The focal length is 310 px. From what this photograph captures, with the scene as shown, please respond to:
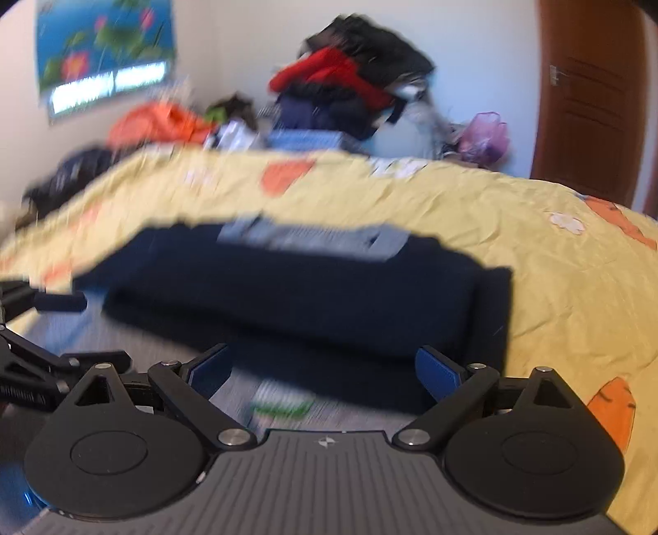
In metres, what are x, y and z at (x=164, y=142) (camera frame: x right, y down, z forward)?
(-0.474, -0.395, 0.755)

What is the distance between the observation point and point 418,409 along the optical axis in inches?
5.80

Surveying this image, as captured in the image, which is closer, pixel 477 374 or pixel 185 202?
pixel 477 374

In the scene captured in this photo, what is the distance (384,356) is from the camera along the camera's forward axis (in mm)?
170

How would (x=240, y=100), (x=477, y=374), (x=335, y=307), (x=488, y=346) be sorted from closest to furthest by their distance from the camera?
1. (x=477, y=374)
2. (x=488, y=346)
3. (x=335, y=307)
4. (x=240, y=100)

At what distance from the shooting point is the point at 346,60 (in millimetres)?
1323

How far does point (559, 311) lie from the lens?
0.637 ft

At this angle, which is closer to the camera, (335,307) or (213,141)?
(335,307)

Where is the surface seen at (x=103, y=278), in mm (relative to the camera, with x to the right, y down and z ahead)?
(-224, 3, 250)

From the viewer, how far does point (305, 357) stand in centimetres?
17.9

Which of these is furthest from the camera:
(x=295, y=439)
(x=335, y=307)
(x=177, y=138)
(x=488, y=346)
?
(x=177, y=138)

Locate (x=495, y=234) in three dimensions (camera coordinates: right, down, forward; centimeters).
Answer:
(18.7, -4.5, 29.7)

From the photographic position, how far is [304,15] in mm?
1715

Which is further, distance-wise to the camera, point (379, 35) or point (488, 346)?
point (379, 35)

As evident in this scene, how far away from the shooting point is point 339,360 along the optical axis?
175mm

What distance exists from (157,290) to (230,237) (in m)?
0.115

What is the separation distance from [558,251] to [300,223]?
0.968ft

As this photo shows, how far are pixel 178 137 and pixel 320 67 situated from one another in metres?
0.945

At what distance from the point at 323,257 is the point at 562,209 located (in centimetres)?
36.7

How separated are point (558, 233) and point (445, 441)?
35.8 centimetres

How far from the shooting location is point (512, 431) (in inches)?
2.03

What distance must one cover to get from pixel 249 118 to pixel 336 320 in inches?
99.48

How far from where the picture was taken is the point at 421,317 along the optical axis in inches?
7.26
